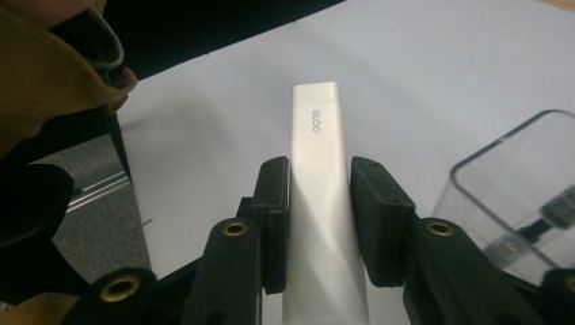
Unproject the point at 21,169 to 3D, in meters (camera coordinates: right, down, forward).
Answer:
(-0.251, 0.007, 0.275)

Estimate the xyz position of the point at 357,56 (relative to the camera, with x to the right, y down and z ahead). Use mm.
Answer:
(80, -121, 336)

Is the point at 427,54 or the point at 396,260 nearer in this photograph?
the point at 396,260

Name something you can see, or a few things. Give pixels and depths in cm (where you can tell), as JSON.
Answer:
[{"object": "white rectangular stick", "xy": [319, 188], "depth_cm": 7.9}, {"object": "clear plastic holder", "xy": [521, 197]}]

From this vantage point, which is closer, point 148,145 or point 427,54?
point 148,145

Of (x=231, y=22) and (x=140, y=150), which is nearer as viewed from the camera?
(x=140, y=150)

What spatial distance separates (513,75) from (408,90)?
0.100 metres

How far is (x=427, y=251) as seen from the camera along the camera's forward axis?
0.058 metres

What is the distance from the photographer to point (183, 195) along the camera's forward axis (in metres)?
0.245

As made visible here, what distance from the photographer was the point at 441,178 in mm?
222

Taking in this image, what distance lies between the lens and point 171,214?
0.234m

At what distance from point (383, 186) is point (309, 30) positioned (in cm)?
36.0

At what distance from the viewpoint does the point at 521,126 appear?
11.5cm

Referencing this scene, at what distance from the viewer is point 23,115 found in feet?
0.684

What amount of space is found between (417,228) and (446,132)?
219 mm

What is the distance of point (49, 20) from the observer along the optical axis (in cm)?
18.5

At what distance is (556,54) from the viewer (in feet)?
0.960

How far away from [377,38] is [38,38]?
0.322 m
